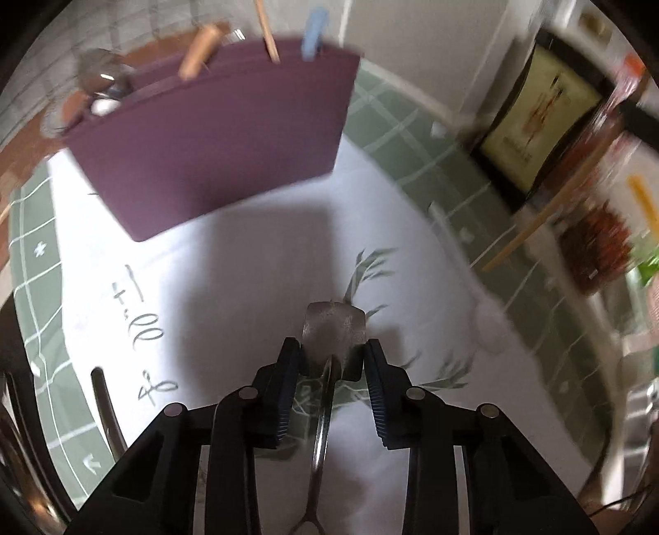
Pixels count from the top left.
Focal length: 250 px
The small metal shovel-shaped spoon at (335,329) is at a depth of 12.2 cm.
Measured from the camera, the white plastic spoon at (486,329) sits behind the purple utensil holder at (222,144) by 3.9 cm.
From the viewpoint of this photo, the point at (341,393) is 13.3 cm away.
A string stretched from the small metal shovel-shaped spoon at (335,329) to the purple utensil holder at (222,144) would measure 12.2 cm.
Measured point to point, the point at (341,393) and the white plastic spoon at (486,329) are 11.8 cm apart.
